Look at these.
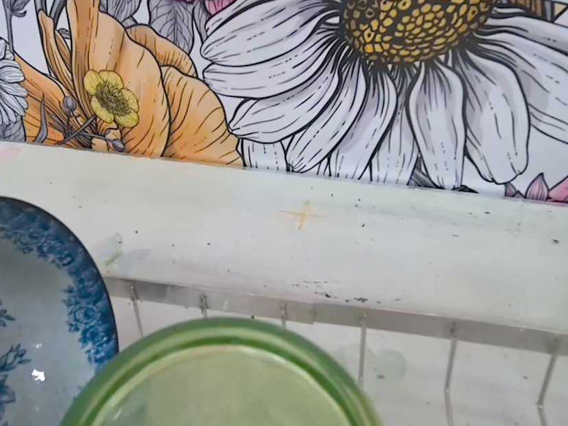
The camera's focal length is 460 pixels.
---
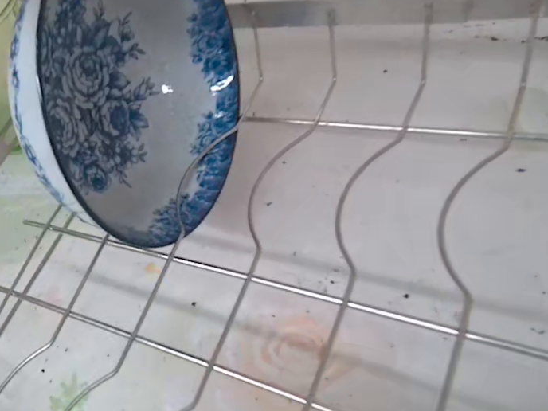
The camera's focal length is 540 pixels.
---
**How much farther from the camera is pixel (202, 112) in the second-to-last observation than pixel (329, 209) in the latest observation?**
14.5cm.

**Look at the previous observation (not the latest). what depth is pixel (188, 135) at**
Approx. 45.2cm.

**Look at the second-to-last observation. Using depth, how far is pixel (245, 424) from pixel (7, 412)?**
Approx. 14.7cm.

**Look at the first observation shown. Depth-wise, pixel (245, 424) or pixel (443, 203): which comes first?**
Pixel (245, 424).

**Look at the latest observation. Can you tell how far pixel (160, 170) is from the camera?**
Approx. 25.3cm.

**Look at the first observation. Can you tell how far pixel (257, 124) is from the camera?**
Approx. 42.7cm.

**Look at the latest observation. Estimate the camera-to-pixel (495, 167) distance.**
Approx. 28.9cm.

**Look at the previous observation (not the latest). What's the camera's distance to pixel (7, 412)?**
Approx. 17.5cm.

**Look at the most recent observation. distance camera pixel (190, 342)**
Approx. 25.2cm.

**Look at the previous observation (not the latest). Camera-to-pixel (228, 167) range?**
Approx. 46.1cm.

